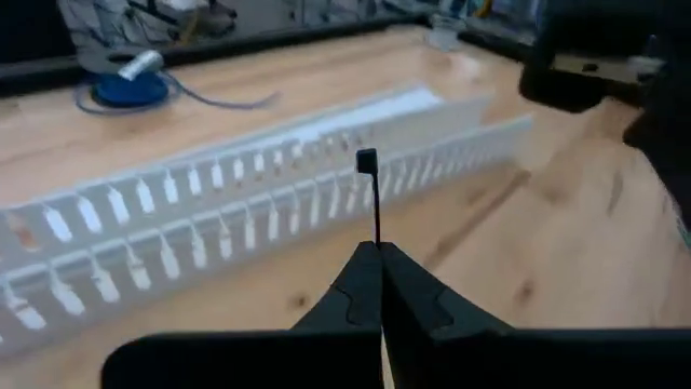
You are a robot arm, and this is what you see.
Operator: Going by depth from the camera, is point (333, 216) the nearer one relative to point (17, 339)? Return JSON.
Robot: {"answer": false}
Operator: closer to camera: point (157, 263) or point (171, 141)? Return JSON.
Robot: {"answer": "point (157, 263)"}
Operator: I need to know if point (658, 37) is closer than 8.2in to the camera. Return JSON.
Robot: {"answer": true}
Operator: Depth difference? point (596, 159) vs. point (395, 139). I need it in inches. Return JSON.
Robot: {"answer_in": 2.3}
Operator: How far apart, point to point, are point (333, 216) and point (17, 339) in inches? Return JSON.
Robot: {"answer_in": 6.9}
